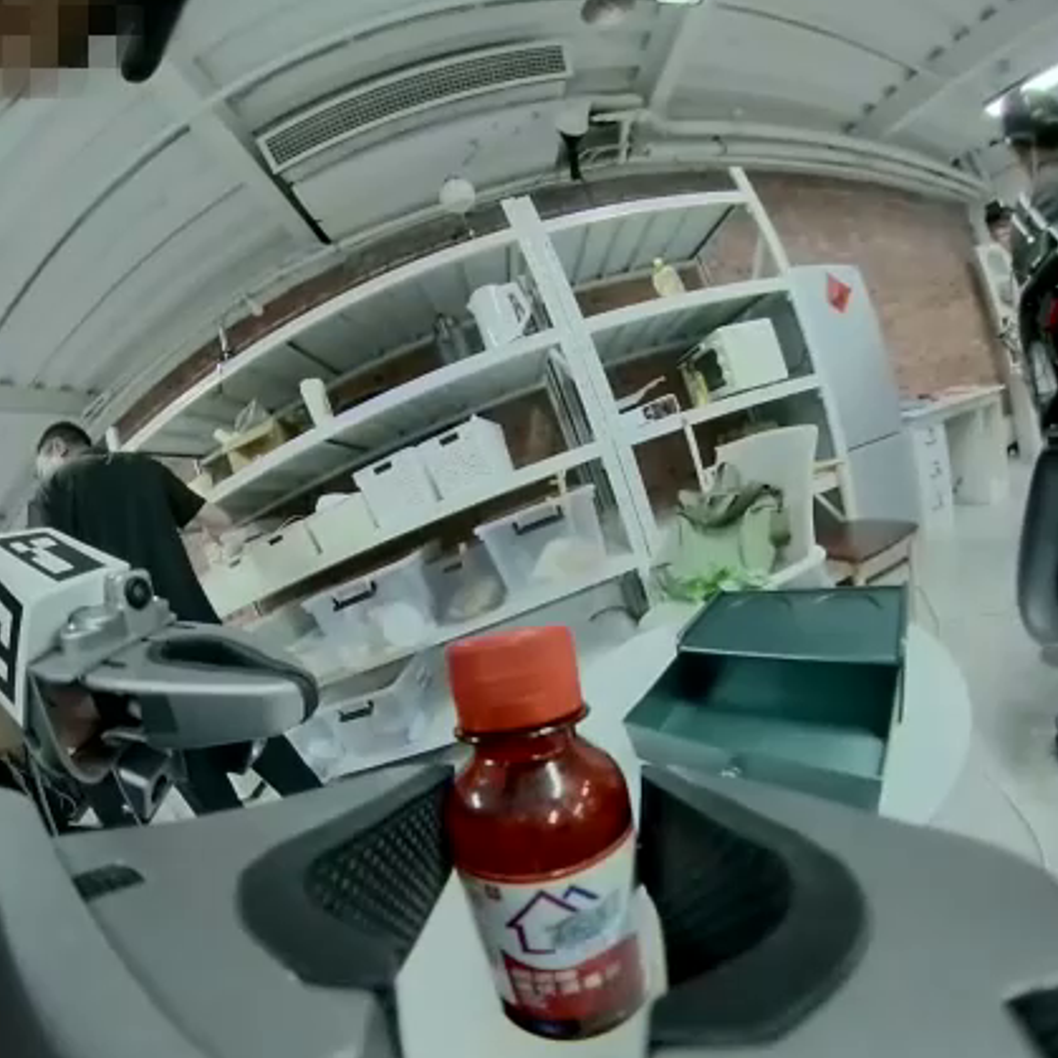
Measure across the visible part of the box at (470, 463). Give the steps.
Actual size ≈ 23.1 cm
Opposite edges: (454, 429), (482, 488)
Size in the image = √((482 - 454)² + (488 - 429)²) = 65 px
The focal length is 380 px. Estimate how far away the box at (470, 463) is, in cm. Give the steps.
Depth = focal length × actual size / size in the image = 380 × 23.1 / 65 = 135.0 cm
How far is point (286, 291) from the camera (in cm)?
158.0
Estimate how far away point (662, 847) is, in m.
0.089
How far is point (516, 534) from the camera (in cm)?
125.5
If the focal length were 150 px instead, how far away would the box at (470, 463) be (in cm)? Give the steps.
Depth = focal length × actual size / size in the image = 150 × 23.1 / 65 = 53.3 cm
